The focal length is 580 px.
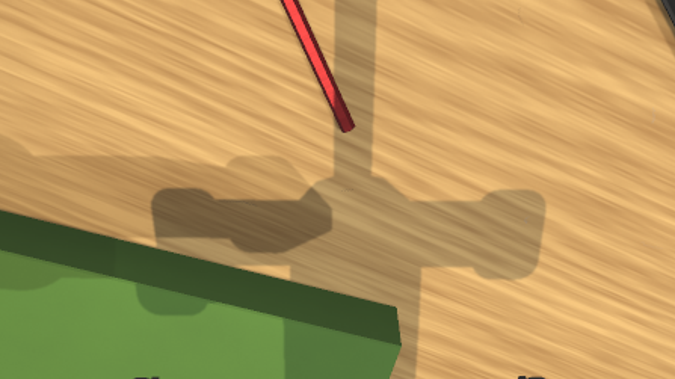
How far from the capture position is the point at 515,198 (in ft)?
0.77

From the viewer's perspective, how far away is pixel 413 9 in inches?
8.30

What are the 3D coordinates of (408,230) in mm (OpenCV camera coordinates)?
(30, 17, 242)

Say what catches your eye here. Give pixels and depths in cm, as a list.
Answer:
- box (91, 319): 22.6 cm

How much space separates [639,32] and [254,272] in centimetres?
17.5

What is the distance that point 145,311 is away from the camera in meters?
0.22

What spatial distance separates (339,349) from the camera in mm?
228

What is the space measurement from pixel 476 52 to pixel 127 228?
6.20 inches

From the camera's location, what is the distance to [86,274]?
0.717 ft

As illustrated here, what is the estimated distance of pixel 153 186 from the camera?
9.34 inches

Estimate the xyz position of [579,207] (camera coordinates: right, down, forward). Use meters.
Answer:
(0.098, 0.007, 0.237)

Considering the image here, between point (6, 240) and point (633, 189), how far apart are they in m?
0.25

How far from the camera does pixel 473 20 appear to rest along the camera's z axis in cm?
21.2

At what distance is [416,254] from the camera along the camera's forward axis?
0.807 ft

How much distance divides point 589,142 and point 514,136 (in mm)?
29
